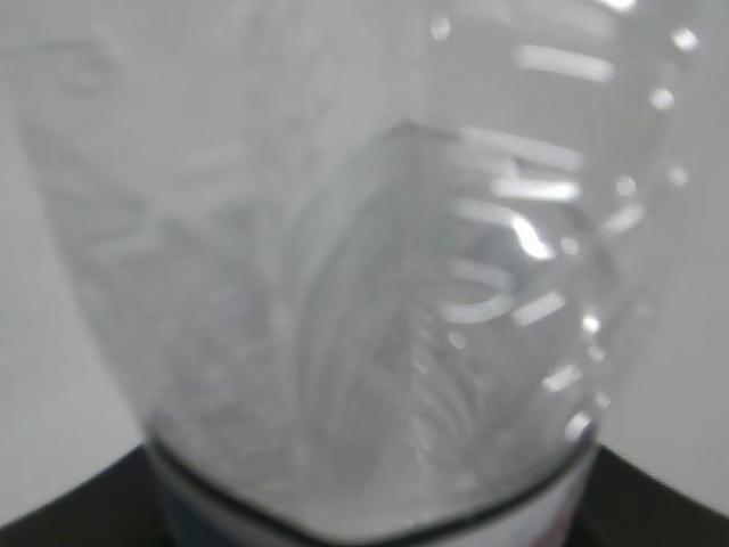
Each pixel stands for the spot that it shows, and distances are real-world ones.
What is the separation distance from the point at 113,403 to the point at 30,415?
0.074 m

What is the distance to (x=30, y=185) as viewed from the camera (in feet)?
0.954

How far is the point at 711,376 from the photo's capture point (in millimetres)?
311

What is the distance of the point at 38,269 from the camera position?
29.9 centimetres

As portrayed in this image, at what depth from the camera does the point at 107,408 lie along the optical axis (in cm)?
36.3

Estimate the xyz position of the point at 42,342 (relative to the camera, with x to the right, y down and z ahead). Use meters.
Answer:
(-0.175, 0.048, 0.305)

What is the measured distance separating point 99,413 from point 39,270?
0.107m

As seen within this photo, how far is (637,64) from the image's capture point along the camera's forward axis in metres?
0.354

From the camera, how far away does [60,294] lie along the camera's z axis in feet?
1.039

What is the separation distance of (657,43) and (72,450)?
0.432 metres

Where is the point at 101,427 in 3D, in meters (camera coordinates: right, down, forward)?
(-0.169, 0.111, 0.358)

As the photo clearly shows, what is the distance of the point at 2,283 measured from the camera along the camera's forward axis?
0.276 meters

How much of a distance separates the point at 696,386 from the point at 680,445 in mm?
33

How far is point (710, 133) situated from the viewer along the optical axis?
1.103 feet

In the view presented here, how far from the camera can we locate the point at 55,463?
12.50 inches

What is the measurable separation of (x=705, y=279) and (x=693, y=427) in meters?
0.083

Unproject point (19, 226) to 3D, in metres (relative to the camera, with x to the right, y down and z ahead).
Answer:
(-0.175, -0.013, 0.285)

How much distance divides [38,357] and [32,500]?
0.254 ft
